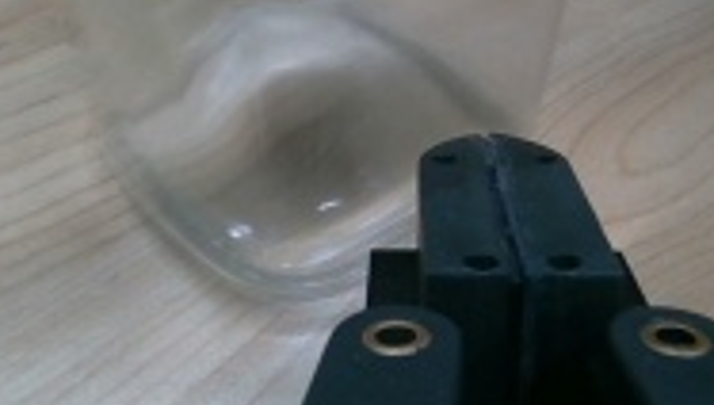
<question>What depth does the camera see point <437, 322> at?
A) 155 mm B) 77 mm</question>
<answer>B)</answer>
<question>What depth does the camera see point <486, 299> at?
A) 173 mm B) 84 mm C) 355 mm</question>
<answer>B)</answer>
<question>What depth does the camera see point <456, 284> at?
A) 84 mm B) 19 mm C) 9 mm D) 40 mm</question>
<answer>A)</answer>
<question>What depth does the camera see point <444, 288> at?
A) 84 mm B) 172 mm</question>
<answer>A)</answer>
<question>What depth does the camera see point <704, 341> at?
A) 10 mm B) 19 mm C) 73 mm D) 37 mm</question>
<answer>C)</answer>
